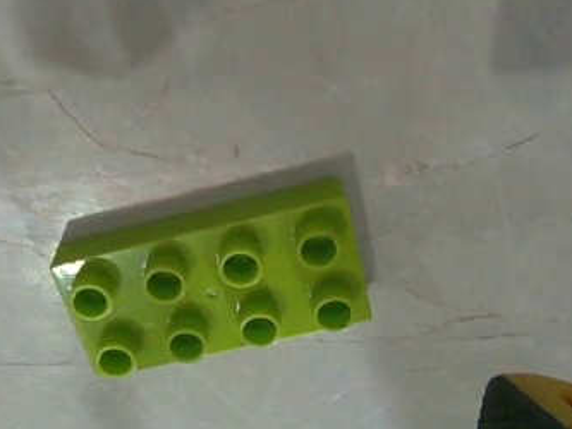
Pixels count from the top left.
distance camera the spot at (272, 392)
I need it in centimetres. 17.3 centimetres
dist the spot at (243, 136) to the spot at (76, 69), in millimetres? 36 millimetres
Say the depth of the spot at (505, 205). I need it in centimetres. 15.2 centimetres
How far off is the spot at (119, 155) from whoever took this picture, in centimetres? 13.8 centimetres
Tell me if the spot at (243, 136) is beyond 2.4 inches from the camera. yes
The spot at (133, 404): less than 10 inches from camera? yes
